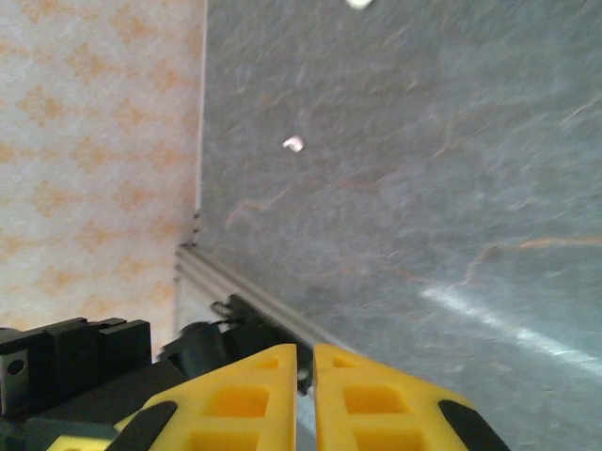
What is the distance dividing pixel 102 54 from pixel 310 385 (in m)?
0.59

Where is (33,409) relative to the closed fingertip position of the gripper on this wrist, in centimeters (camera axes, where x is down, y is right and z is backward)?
(4.2, -11.3, -5.8)

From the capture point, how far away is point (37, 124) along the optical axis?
54.8 centimetres

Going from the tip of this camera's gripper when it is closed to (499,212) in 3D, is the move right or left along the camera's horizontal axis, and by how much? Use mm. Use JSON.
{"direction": "right", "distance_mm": 156}

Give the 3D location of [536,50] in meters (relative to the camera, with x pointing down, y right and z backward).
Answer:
(-0.125, 0.168, -0.265)

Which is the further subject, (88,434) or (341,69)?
(341,69)

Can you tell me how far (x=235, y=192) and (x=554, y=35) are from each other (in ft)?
1.43

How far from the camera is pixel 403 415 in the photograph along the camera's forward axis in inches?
2.35

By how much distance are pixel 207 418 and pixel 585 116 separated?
0.30 m

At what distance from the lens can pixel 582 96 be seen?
24.8 centimetres

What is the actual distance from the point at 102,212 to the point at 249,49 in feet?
1.26

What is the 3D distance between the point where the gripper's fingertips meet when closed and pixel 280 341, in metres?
0.44

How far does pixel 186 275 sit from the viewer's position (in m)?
0.74

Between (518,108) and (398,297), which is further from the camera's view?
(398,297)

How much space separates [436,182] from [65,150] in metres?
0.57

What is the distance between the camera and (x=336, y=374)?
0.238ft

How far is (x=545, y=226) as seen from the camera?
272 millimetres

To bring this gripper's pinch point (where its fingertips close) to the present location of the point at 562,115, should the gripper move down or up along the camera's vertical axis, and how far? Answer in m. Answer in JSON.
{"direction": "up", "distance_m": 0.111}

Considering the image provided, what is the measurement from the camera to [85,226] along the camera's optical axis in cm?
63.1

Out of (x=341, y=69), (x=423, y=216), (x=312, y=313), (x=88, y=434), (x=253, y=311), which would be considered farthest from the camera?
(x=253, y=311)

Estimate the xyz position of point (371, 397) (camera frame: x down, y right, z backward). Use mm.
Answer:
(34, 13, -71)

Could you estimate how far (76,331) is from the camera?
0.17m

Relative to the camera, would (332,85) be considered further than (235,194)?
No

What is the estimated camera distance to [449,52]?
1.020 feet

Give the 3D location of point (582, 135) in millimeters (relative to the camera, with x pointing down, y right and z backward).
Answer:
(-60, 191, -250)

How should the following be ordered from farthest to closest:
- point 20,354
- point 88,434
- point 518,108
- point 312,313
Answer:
point 312,313 → point 518,108 → point 20,354 → point 88,434

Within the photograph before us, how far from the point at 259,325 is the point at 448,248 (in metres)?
0.31
